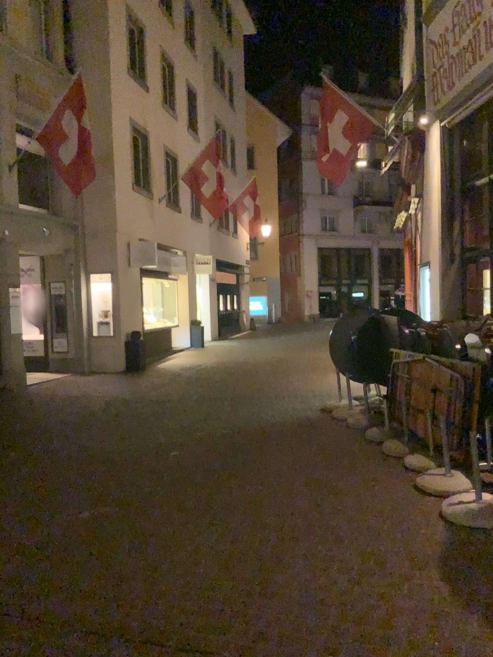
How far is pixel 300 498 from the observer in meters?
4.09

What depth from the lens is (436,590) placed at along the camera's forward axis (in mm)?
2697

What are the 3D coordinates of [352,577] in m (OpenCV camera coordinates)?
(0.56, 1.35, 2.90)

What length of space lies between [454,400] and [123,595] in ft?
9.46

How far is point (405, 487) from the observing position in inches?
161

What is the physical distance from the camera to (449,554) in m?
3.04

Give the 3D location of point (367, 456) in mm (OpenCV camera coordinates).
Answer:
(1086, 1209, 4891)

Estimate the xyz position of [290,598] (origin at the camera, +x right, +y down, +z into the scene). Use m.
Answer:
(0.23, 1.40, 2.77)

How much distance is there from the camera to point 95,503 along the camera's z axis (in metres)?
4.37

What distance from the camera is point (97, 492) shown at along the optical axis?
181 inches

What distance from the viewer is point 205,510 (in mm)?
4012

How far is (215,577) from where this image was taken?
304cm

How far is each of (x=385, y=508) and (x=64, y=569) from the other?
2.11 meters

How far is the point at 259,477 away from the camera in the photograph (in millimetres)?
4637

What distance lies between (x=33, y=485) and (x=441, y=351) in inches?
150
